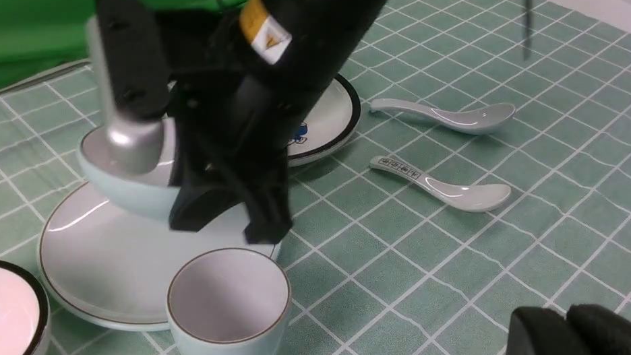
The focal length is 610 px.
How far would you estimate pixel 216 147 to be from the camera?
32.6 centimetres

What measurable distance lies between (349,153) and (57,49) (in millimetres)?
337

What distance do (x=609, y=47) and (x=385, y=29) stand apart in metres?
0.282

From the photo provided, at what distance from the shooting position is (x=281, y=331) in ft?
1.158

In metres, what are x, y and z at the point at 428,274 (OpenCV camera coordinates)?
(0.088, 0.076, 0.472)

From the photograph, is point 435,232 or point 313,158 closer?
point 435,232

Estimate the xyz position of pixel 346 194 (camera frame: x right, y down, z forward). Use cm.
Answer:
(2.8, 1.5, 53.9)

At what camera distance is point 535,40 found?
0.775 metres

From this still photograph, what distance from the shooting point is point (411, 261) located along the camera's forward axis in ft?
1.583

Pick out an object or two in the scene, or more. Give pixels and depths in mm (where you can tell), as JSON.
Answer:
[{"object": "black-rimmed printed plate", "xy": [326, 122], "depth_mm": 604}, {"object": "printed handle", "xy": [442, 187], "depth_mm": 541}, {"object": "pale blue bowl", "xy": [118, 194]}, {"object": "plain white spoon", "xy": [448, 116], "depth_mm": 620}, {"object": "pale blue cup", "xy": [226, 298], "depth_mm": 401}, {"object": "pale blue plate", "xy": [90, 265], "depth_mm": 453}]

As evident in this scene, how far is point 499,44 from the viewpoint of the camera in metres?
0.761

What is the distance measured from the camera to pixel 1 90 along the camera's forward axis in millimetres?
633

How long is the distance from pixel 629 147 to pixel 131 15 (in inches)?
20.16

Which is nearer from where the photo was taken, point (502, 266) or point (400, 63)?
point (502, 266)

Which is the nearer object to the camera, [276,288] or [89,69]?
[276,288]

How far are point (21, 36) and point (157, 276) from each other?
1.111 feet

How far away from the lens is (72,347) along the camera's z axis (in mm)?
408

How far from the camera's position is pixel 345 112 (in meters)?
0.603
